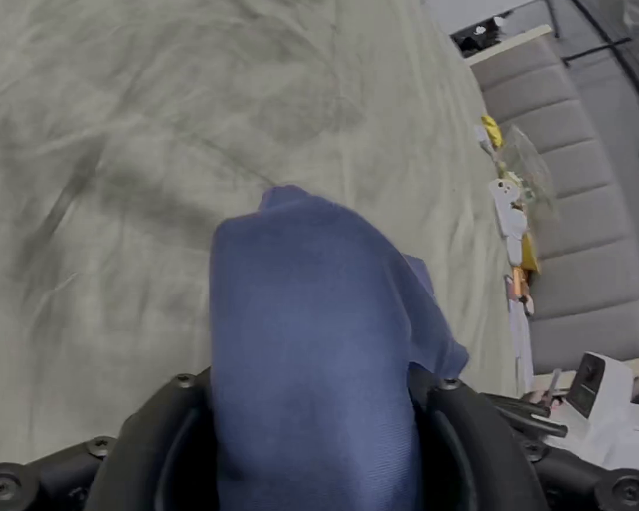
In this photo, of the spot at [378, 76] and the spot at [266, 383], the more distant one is the spot at [378, 76].
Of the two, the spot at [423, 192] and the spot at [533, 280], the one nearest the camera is the spot at [423, 192].
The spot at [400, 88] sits 35.1 cm from the camera.
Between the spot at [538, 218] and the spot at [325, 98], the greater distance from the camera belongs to the spot at [538, 218].
